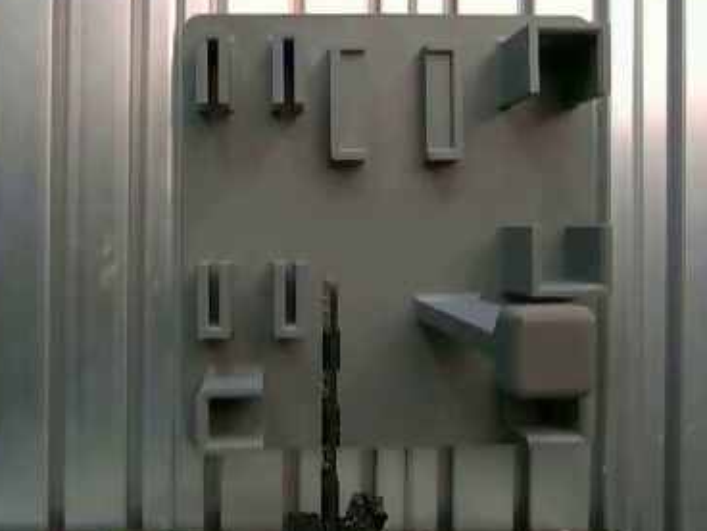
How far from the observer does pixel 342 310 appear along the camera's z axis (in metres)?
0.38

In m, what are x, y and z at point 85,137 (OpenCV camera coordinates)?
(-0.134, -0.064, 0.368)

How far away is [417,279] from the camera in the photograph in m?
0.39

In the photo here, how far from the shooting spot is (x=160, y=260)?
375 mm

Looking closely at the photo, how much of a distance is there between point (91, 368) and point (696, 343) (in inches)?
12.20

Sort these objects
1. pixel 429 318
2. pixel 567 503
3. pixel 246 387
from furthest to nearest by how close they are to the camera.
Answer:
pixel 567 503 → pixel 429 318 → pixel 246 387

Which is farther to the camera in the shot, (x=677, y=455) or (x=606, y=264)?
(x=677, y=455)

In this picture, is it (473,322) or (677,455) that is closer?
(473,322)

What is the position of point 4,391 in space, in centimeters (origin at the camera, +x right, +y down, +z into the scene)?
(-17.4, 6.3, 36.7)

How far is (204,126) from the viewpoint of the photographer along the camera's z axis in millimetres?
370

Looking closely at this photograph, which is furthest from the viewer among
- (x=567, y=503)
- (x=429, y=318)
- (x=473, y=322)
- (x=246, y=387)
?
(x=567, y=503)

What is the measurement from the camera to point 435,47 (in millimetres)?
371

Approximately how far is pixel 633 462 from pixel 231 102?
275 millimetres

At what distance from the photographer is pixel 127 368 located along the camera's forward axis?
1.230 ft

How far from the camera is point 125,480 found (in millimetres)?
377

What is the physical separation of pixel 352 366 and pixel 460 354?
5.4cm

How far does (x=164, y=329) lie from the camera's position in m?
0.38

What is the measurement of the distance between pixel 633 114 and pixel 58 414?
0.33m

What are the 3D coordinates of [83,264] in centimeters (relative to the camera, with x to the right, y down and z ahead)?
(-13.5, 0.0, 37.0)

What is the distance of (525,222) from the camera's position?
392mm

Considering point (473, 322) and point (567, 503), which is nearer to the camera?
point (473, 322)

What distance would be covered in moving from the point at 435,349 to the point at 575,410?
0.231ft

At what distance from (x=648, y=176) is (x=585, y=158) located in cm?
3.7
